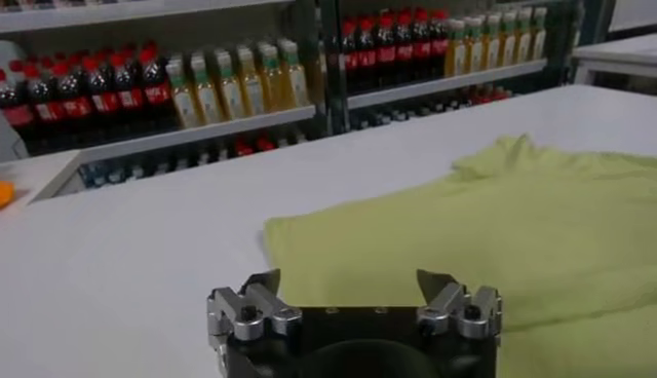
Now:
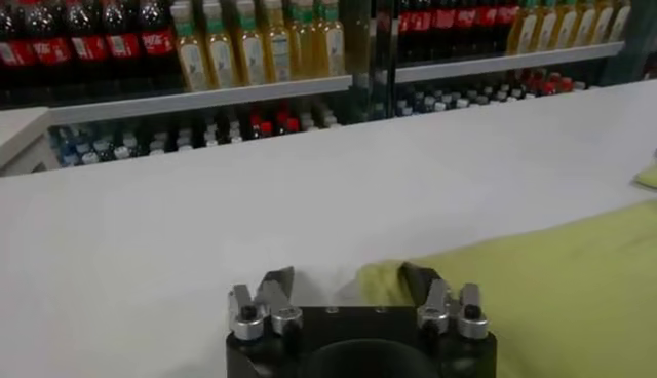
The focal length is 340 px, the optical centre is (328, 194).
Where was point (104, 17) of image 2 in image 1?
[115, 78]
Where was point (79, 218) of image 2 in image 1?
[115, 214]
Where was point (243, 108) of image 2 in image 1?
[230, 139]
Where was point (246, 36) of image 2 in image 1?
[226, 82]
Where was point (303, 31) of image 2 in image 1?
[271, 74]
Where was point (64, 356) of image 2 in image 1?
[118, 270]
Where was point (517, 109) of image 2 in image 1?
[411, 125]
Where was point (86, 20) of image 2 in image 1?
[103, 81]
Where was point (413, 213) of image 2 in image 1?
[312, 195]
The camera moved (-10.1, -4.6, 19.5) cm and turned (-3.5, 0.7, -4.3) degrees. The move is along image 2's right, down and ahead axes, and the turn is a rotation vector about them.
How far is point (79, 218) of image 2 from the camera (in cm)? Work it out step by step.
Same point in image 1: (115, 214)
Lens distortion: small
Without the rotation = (115, 214) rotated by (3.5, -0.7, 4.3) degrees = (109, 177)
Shift in y = 177 - 218 = -41 px
Pixels from centre = 177 - 194 = -17 px
Depth = (focal length * move down - pixels from centre * move ahead) / shift = (340 * (-4.6) - (-17) * 19.5) / (-41) = (-1564 - (-331.5)) / (-41) = -1232.5 / (-41) = 30.1 cm
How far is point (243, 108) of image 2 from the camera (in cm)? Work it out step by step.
Same point in image 1: (230, 139)
Lens distortion: small
Without the rotation = (230, 139) rotated by (3.5, -0.7, 4.3) degrees = (229, 110)
Shift in x = 229 - 243 = -14 px
Pixels from centre = 229 - 328 = -99 px
Depth = (focal length * move right - pixels from centre * move ahead) / shift = (340 * (-10.1) - (-99) * 19.5) / (-14) = (-3434 - (-1930.5)) / (-14) = -1503.5 / (-14) = 107.4 cm
